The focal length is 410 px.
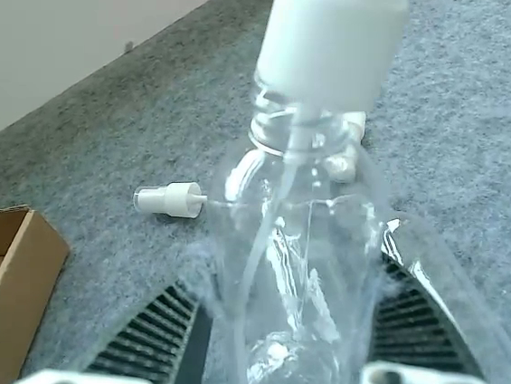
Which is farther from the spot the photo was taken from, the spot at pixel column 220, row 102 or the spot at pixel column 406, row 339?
The spot at pixel column 220, row 102
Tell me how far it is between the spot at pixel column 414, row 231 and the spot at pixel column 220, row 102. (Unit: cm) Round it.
20 cm
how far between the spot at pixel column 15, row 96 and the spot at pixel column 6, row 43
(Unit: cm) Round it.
5 cm
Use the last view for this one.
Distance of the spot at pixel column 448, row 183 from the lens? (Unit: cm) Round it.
23 cm
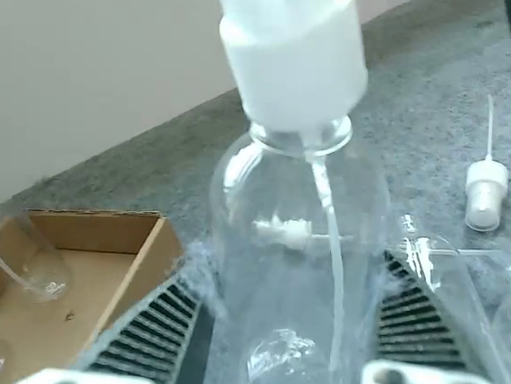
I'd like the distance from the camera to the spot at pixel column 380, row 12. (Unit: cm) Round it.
53 cm
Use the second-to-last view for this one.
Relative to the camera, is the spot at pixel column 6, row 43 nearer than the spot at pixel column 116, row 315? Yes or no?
No
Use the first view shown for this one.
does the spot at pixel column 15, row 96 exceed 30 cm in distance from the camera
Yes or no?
Yes
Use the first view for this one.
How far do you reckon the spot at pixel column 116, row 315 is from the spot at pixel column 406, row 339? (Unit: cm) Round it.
18 cm
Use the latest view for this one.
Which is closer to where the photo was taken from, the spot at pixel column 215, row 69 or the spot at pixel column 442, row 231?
The spot at pixel column 442, row 231
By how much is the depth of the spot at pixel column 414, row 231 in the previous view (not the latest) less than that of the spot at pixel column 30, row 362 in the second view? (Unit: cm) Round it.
5 cm
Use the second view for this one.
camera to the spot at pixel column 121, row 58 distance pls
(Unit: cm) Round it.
41 cm
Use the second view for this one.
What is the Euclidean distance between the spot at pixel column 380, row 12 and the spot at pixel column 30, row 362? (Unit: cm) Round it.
53 cm
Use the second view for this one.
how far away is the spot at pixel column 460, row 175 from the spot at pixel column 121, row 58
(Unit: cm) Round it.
33 cm
